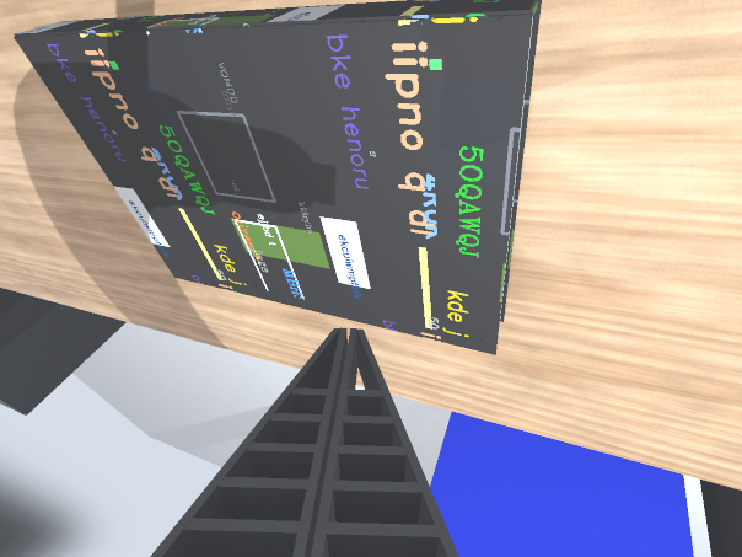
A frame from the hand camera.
Input: How far laterally do the gripper fingers have to travel to be aligned with the book?
a: left by 2 cm b: right by 2 cm
Output: a
Input: remaining TCP advance to the book?
a: 6 cm b: 9 cm c: 3 cm d: 4 cm
Output: b
Input: teleop check: sideways distance from claw to the point at (281,244)?
a: left by 5 cm b: right by 5 cm
Output: a
